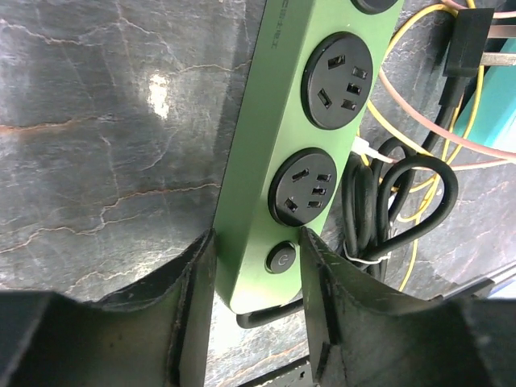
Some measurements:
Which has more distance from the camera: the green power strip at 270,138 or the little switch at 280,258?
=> little switch
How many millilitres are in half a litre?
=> There are 500 millilitres in half a litre.
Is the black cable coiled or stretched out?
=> Coiled and tied
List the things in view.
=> I can see a green power strip, a bundled black cable, yellow and pink wires, a teal object, dark gripper fingers and a marbled surface.
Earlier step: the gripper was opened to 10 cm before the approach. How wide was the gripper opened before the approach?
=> It was opened to 10 cm.
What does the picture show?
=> A dark gripper is positioned at the end of a green power strip on a dark, marble-patterned surface, with cables beside it.
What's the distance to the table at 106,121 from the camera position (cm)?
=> 11
